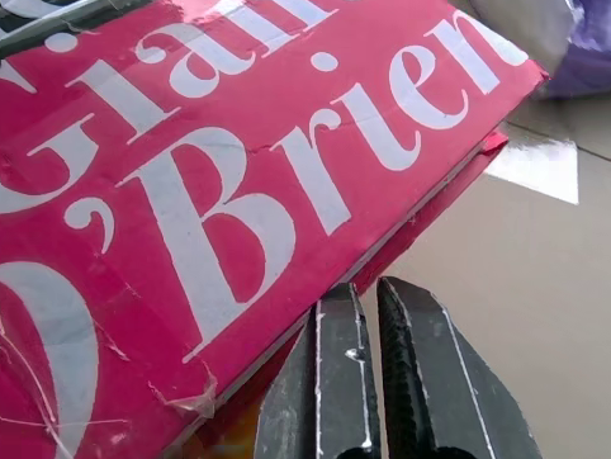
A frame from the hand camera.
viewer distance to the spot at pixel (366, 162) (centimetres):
11
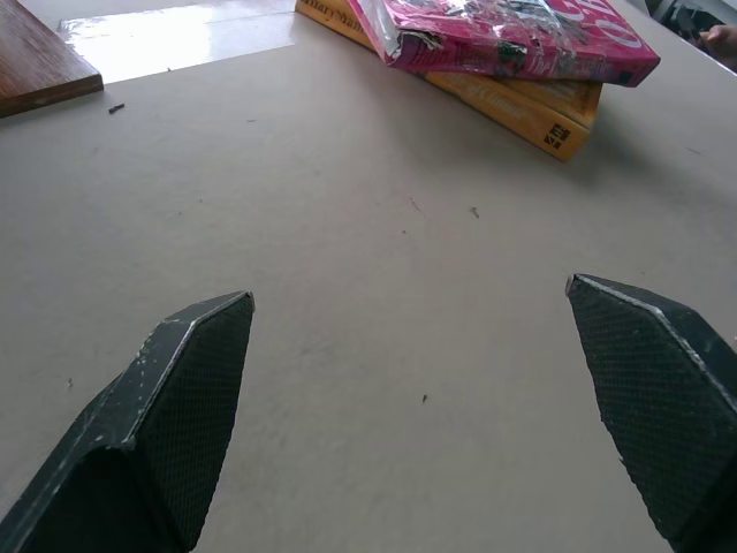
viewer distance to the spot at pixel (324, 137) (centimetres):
26
